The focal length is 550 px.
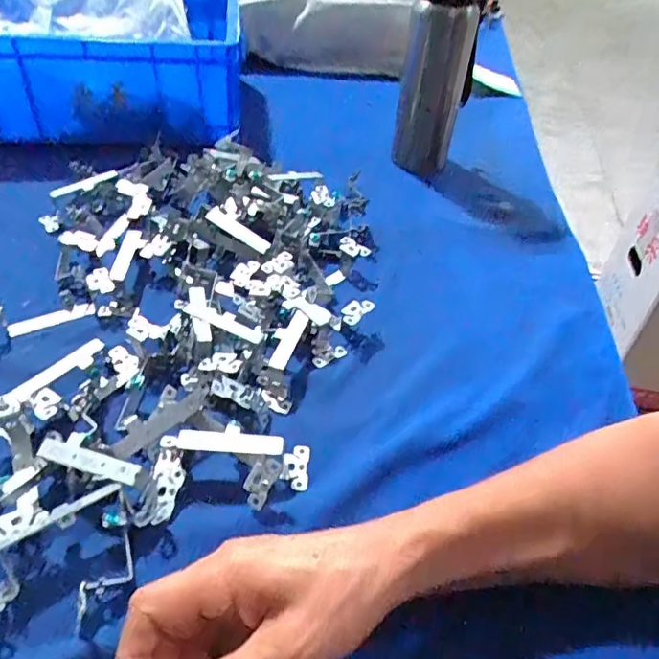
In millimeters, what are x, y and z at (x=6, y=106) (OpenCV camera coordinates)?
(-363, -250, 624)

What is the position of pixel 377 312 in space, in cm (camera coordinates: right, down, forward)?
(4.4, -1.5, 49.9)

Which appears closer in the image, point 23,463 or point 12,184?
point 23,463

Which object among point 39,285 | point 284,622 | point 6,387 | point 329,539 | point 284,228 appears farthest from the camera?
point 284,228

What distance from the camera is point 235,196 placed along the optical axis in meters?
0.54

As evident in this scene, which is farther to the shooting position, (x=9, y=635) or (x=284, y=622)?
(x=9, y=635)

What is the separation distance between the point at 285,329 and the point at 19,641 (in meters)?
0.27

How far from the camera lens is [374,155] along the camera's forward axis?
2.878ft

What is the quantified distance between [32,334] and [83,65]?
1.067 feet

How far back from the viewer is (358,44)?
2.612ft

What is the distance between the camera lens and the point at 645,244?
1120 millimetres

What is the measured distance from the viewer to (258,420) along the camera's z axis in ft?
1.36

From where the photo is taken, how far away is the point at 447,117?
662 millimetres

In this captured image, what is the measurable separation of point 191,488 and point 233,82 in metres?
0.50

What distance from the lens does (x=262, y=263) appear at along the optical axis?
0.50m

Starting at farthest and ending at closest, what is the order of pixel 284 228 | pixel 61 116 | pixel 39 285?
pixel 61 116 → pixel 284 228 → pixel 39 285

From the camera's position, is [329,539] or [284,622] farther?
[329,539]

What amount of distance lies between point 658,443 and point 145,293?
40.9 cm

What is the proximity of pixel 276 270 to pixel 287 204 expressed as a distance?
0.09 metres

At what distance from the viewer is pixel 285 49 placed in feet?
3.00

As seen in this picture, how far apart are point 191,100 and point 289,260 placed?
0.26m

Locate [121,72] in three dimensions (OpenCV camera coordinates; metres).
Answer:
(-0.228, -0.282, 0.608)

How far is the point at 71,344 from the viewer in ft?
1.51
